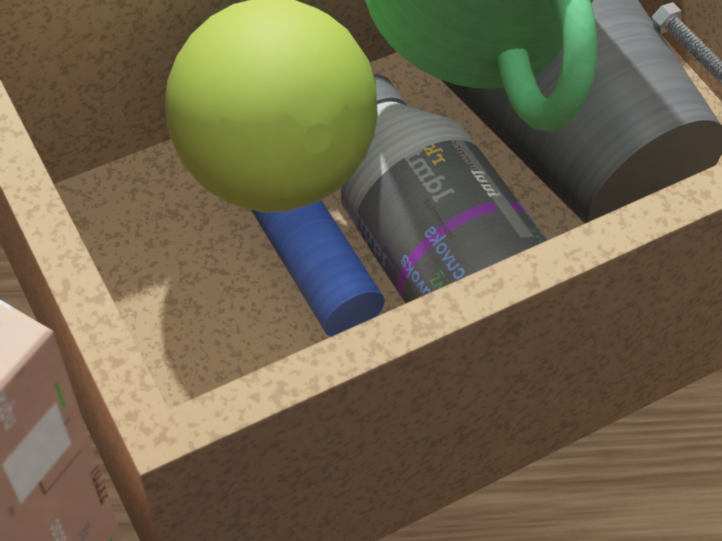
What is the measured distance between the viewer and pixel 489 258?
1.421 ft

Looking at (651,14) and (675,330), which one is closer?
(675,330)

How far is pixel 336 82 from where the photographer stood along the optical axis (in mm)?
427

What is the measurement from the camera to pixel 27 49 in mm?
453

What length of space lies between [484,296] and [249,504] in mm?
87

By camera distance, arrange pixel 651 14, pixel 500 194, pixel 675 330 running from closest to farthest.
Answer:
pixel 675 330, pixel 500 194, pixel 651 14

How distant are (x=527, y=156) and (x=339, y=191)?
7.8cm

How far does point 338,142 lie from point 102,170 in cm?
12.6

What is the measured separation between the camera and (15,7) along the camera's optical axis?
1.430 feet

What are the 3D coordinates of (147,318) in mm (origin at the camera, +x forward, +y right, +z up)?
(480, -78, -17)

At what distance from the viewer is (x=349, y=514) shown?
0.406 meters

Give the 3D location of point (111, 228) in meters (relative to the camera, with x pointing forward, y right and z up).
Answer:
(0.501, -0.095, 0.016)

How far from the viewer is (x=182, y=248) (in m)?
0.497

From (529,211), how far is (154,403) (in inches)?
8.78

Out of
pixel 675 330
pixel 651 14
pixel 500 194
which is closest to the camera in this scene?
pixel 675 330

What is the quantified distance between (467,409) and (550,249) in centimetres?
5.9

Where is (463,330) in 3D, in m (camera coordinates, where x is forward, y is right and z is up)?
(0.344, 0.027, -0.016)

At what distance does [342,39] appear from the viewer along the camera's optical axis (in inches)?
17.15

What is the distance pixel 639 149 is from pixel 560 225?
7.0 centimetres

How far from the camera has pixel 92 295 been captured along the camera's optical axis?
0.346m

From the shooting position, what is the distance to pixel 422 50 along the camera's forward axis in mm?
430

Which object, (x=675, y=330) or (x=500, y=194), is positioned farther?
(x=500, y=194)
